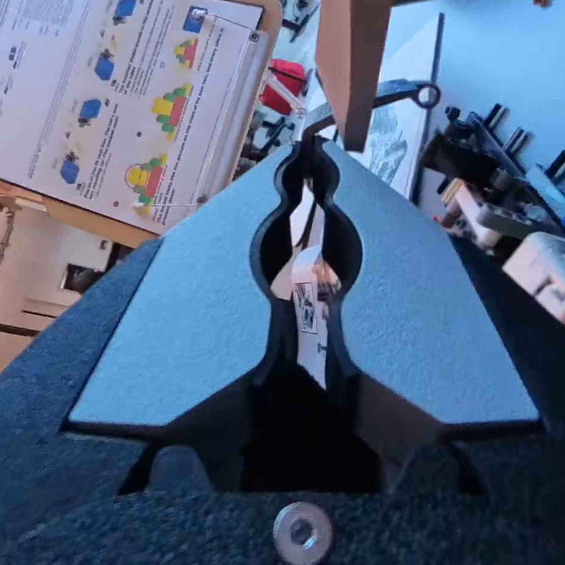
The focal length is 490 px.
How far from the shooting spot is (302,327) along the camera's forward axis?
1.634 ft

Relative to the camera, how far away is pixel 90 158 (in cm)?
58.2

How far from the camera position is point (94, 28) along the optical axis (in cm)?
57.3

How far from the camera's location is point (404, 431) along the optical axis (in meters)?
0.071

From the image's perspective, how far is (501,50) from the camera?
28.9 centimetres

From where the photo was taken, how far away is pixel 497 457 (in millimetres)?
64

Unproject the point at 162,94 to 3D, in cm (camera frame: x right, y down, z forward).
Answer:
(-14.0, -22.5, 55.1)

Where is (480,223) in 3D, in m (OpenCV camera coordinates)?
(0.084, -0.026, 0.197)

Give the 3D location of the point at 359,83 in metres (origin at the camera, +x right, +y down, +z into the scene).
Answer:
(0.019, -0.048, 0.109)

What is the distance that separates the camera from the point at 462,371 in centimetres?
7.3

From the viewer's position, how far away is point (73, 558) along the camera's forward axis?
2.17 inches

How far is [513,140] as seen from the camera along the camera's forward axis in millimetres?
258
